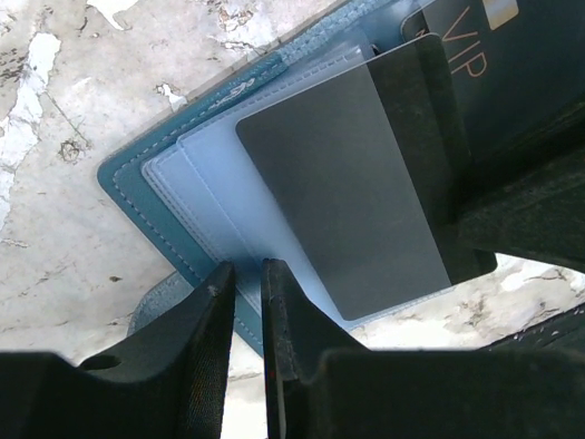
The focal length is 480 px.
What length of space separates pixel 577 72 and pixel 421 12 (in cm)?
5.4

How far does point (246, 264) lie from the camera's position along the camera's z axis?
0.151 m

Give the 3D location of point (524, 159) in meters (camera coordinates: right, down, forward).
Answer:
(0.061, -0.016, 0.130)

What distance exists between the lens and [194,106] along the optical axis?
0.126 meters

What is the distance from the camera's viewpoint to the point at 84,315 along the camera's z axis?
0.490ft

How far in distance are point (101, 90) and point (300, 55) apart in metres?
0.051

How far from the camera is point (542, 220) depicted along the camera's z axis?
123mm

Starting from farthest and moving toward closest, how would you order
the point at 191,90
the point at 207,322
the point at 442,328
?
the point at 442,328 → the point at 191,90 → the point at 207,322

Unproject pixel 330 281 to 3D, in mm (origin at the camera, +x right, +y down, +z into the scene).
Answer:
(12, 20, 156)

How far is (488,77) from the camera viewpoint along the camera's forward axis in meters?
0.135

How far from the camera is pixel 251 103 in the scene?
0.126m

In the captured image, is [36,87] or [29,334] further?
[29,334]

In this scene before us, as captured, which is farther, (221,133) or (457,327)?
(457,327)

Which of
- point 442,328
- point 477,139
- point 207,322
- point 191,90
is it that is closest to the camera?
point 207,322

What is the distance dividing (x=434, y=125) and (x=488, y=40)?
2.7 cm

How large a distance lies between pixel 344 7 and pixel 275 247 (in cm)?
7.0

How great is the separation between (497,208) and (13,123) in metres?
0.123

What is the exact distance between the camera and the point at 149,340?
8.4 centimetres

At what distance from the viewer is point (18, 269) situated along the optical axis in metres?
0.135

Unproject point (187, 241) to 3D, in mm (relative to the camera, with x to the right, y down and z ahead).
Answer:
(-31, 6, 143)

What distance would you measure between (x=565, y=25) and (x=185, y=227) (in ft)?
0.396

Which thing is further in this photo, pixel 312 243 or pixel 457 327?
pixel 457 327

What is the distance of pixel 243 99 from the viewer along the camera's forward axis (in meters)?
0.127
